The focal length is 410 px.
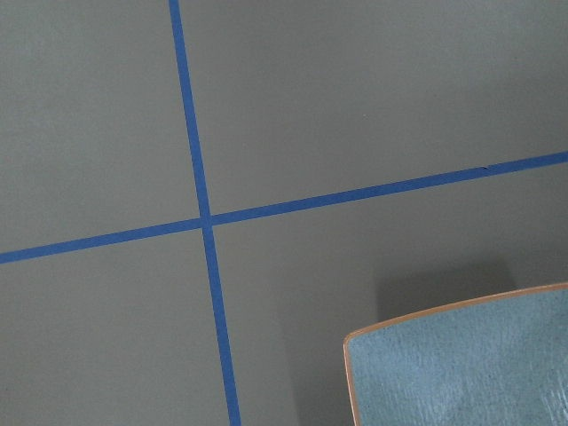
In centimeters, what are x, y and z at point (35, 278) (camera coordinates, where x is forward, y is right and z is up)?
(39.7, -24.0, -6.1)

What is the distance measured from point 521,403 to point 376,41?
0.341 m

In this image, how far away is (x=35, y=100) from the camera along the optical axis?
0.421 metres

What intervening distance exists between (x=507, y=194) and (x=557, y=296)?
0.108 meters

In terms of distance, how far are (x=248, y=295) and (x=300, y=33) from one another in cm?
26.6

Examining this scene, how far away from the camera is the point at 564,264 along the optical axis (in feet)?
1.227

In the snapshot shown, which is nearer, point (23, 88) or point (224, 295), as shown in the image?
point (224, 295)

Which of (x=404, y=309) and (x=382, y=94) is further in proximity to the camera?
(x=382, y=94)

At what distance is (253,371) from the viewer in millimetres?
376

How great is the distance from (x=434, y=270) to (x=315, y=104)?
194 millimetres

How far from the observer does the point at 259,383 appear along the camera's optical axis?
14.73 inches

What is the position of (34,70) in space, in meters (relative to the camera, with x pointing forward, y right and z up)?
(0.425, -0.259, 0.150)

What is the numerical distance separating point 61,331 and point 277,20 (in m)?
0.370

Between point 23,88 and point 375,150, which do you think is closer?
point 375,150

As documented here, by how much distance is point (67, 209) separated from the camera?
1.326 ft

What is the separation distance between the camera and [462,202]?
386mm

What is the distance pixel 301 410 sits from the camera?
36.9 cm

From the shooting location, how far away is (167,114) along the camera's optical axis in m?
0.411

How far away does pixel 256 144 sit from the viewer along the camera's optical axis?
40.3 cm

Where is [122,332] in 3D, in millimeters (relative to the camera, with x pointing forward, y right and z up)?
(386, -151, -110)

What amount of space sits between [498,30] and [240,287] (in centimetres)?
35.6
